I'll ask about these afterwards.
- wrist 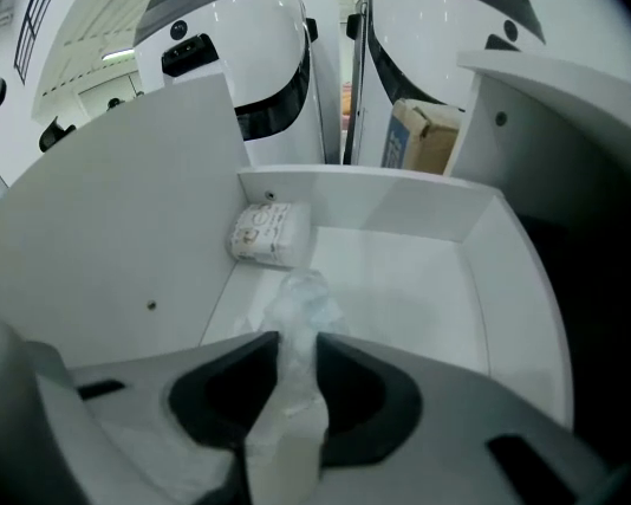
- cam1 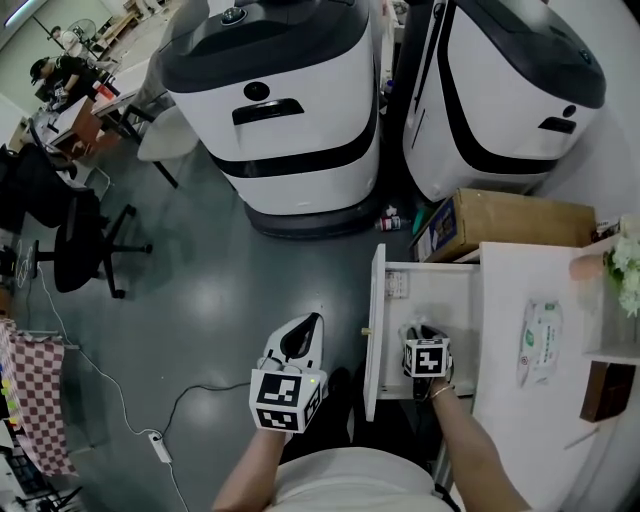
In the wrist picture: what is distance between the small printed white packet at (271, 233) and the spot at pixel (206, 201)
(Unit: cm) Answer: About 7.2 centimetres, straight-line.
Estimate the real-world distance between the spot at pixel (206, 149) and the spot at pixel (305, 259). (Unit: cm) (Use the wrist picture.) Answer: ~15.6 centimetres
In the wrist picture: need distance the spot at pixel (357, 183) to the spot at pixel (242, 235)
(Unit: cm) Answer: They're about 13.4 centimetres apart.
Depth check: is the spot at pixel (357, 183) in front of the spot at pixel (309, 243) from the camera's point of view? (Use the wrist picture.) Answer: yep
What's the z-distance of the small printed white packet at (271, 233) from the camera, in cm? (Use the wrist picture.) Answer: Roughly 18.2 centimetres.
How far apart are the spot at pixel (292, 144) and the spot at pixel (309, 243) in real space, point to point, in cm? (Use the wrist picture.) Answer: My estimate is 40.5 centimetres.
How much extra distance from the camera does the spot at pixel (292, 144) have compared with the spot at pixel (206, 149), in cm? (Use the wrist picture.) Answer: 34.3 centimetres.
